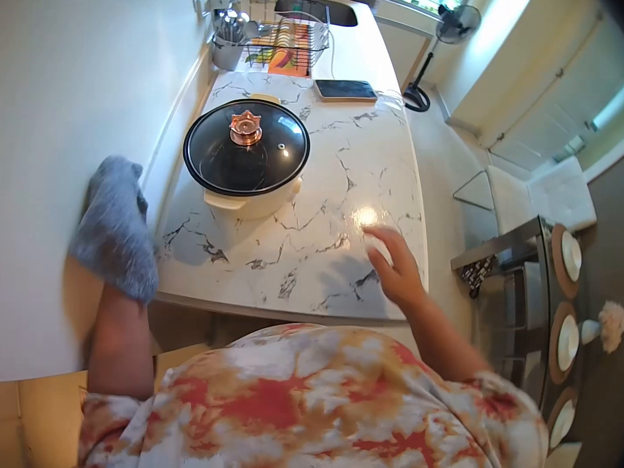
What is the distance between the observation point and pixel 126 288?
267mm

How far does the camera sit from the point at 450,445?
5.35 inches

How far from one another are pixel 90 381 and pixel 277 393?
0.27 m

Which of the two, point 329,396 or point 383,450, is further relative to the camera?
point 329,396

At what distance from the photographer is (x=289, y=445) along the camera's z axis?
0.16 metres

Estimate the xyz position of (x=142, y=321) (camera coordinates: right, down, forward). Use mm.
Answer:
(-219, 116, 287)

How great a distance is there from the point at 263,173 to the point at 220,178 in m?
0.08

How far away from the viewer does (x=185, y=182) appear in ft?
1.56

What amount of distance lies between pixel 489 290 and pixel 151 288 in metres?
2.02

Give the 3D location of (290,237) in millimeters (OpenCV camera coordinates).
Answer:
(-40, 7, 488)

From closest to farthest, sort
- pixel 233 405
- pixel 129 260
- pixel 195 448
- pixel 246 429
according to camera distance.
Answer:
1. pixel 195 448
2. pixel 246 429
3. pixel 233 405
4. pixel 129 260

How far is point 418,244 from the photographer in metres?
0.54

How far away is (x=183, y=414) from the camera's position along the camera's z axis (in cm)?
17.3

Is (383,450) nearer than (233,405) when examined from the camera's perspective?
Yes

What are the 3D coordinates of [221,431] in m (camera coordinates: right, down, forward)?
(-0.066, 0.159, 0.162)

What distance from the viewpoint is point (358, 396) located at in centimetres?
20.3

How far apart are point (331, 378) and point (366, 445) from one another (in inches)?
3.24

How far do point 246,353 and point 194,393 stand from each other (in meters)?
0.08

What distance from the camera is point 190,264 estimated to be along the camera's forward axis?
0.43m

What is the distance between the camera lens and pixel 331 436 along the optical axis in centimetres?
16.3

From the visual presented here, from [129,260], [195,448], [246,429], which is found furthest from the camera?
[129,260]

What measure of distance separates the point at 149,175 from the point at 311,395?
0.45 m
